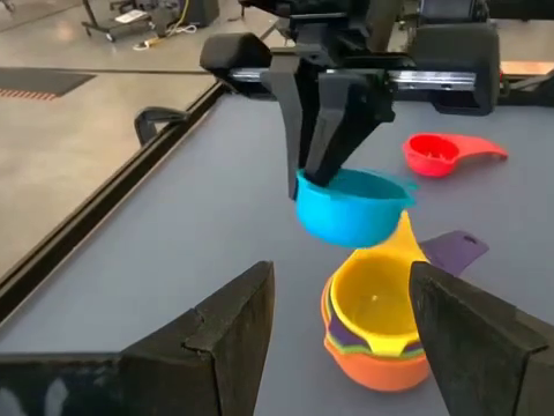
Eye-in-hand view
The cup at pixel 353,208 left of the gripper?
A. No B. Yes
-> A.
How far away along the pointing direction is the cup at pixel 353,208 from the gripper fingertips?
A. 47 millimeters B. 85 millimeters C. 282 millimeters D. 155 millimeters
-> B.
